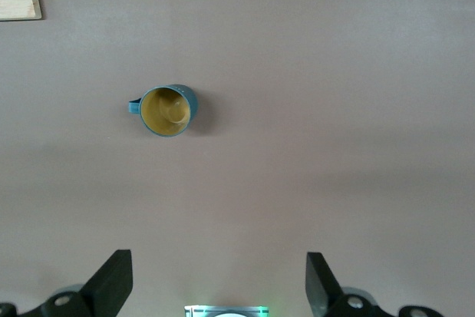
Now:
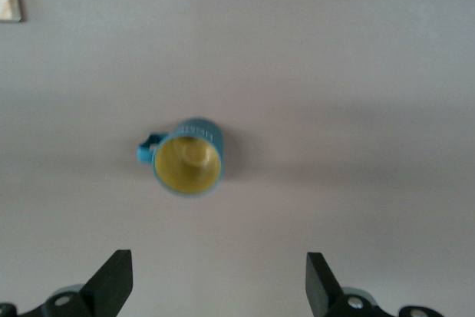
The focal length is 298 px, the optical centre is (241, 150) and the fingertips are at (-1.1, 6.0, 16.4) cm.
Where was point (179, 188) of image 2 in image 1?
[161, 132]
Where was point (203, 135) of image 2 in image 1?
[176, 89]
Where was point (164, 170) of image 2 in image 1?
[148, 116]
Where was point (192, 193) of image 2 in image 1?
[171, 135]
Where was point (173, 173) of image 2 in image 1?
[155, 121]
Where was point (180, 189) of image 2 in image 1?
[162, 133]
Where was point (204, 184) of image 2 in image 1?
[180, 129]
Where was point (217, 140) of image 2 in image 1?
[189, 95]
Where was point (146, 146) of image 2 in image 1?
[136, 102]
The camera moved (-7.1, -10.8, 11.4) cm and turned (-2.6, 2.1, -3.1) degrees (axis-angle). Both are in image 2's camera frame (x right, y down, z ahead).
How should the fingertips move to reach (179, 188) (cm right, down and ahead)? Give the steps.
Match in image 1: (161, 132)
Lens distortion: small
Without the rotation = (161, 132) rotated by (2.6, -2.1, 3.1) degrees = (150, 113)
Disparity in y = 113 − 188 = -75 px
Pixels from centre = 113 − 150 = -37 px
Depth = (focal length × move down − pixels from centre × move ahead) / disparity = (298 × (-10.8) − (-37) × 11.4) / (-75) = (-3218.4 − (-421.8)) / (-75) = -2796.6 / (-75) = 37.3 cm
Right of the camera = (x − centre x) × depth / focal length = (179 − 241) × 37.3 / 298 = -7.8 cm
Down from the camera = (y − centre y) × depth / focal length = (188 − 150) × 37.3 / 298 = 4.8 cm
From the fingertips = (right, down, depth) − fingertips = (-7.8, 4.8, 37.3) − (-1.1, 6.0, 16.4) = (-6.7, -1.2, 20.9) cm
If I closed now, would that point be between the fingertips? no
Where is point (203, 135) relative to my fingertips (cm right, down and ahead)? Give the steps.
Match in image 1: (176, 89)
Lens distortion: small
Without the rotation = (176, 89) rotated by (2.6, -2.1, 3.1) degrees = (168, 70)
Disparity in y = 70 − 135 = -65 px
Pixels from centre = 70 − 150 = -80 px
Depth = (focal length × move down − pixels from centre × move ahead) / disparity = (298 × (-10.8) − (-80) × 11.4) / (-65) = (-3218.4 − (-912)) / (-65) = -2306.4 / (-65) = 35.5 cm
Right of the camera = (x − centre x) × depth / focal length = (203 − 241) × 35.5 / 298 = -4.5 cm
Down from the camera = (y − centre y) × depth / focal length = (135 − 150) × 35.5 / 298 = -1.8 cm
From the fingertips = (right, down, depth) − fingertips = (-4.5, -1.8, 35.5) − (-1.1, 6.0, 16.4) = (-3.4, -7.8, 19.1) cm
If I closed now, would that point be between the fingertips? no
